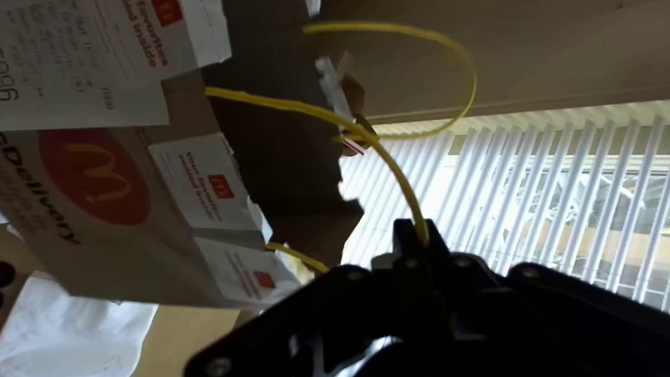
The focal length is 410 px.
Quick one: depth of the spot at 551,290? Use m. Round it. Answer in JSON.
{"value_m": 0.11}
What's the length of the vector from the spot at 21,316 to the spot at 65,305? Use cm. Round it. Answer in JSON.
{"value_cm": 4}
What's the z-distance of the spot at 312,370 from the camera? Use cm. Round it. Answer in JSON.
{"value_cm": 10}
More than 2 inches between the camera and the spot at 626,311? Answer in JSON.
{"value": true}
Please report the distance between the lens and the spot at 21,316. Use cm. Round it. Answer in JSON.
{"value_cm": 50}
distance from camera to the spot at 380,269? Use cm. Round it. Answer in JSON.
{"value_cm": 13}
